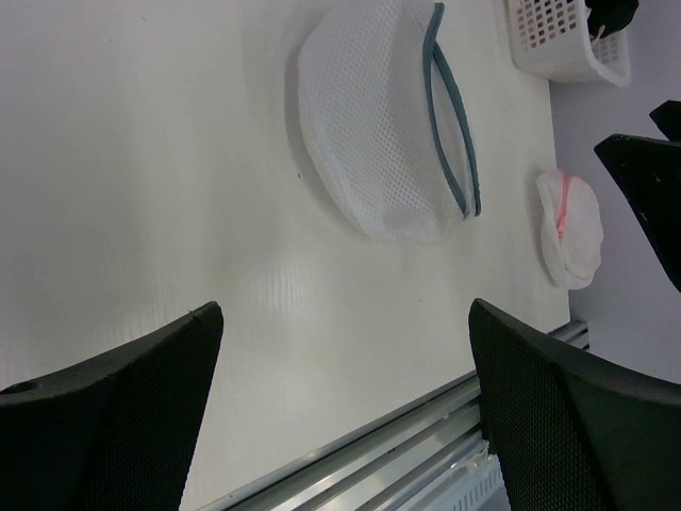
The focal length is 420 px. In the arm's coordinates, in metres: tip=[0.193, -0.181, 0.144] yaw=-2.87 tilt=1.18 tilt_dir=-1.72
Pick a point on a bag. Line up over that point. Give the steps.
Bag: at (372, 128)
Where the gripper would land: (181, 310)
Gap right in the image ≈ 0.092 m
Gap up in the image ≈ 0.118 m
Image right, in the arm's axes = (cos(yaw), sin(yaw)) = (cos(-2.87), sin(-2.87)) = (-0.963, -0.268)
Image up, in the arm's axes = (-sin(yaw), cos(yaw)) = (0.268, -0.963)
Move = gap right * image right + gap up * image up = 0.092 * (-0.963, -0.268) + 0.118 * (0.268, -0.963) = (-0.057, -0.138) m
New position = tip + move = (0.193, -0.181) + (-0.057, -0.138) = (0.136, -0.319) m
Distance to move = sqrt((-0.057)^2 + (-0.138)^2) = 0.149 m
Lined up already (within 0.02 m)? 0.149 >= 0.02, so no
